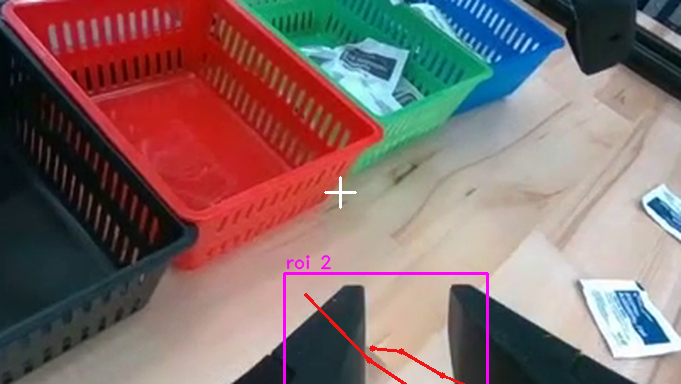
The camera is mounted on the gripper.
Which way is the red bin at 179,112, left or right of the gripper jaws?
Left

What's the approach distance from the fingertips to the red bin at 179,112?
0.217 m

